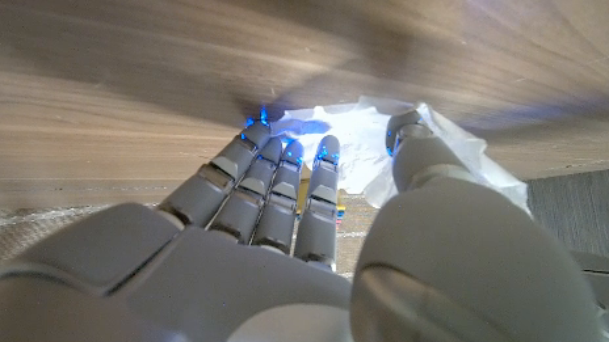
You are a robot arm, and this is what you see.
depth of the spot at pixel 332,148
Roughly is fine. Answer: around 0.13 m
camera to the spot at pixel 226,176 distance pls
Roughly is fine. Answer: around 0.11 m
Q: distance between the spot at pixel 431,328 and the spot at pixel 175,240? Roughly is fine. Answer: around 0.05 m
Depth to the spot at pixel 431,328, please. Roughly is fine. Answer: around 0.05 m
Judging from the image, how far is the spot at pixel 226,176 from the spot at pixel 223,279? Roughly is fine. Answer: around 0.05 m
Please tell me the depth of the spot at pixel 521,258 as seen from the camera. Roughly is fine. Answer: around 0.05 m
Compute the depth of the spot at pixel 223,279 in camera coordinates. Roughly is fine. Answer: around 0.06 m
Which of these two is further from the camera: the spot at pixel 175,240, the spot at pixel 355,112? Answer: the spot at pixel 355,112
